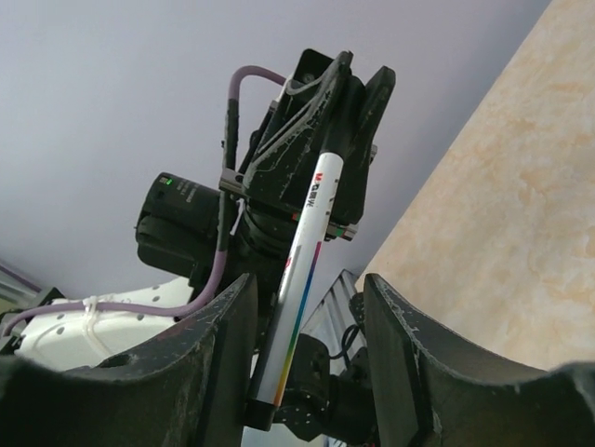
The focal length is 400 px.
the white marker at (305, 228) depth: 13.4 cm
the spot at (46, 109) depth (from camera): 60.6 cm
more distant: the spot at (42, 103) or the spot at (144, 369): The spot at (42, 103)
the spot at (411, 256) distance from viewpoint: 55.4 cm
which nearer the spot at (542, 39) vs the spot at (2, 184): The spot at (542, 39)
